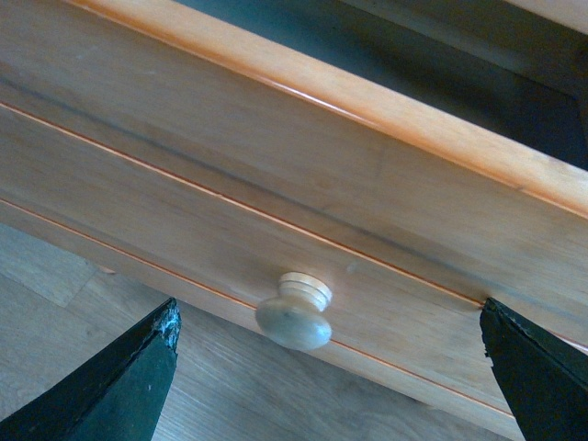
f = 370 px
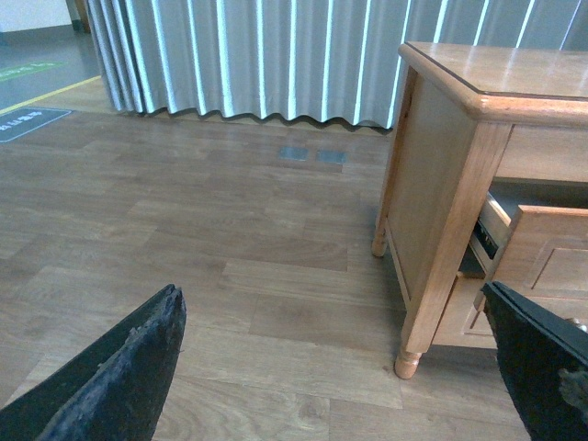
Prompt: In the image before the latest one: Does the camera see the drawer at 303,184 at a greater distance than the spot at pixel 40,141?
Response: nope

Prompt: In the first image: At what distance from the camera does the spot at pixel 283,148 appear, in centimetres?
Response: 6.9 centimeters

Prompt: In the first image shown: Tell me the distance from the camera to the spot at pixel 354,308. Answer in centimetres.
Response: 11.3 centimeters

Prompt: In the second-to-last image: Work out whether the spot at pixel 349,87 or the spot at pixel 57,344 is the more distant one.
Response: the spot at pixel 57,344

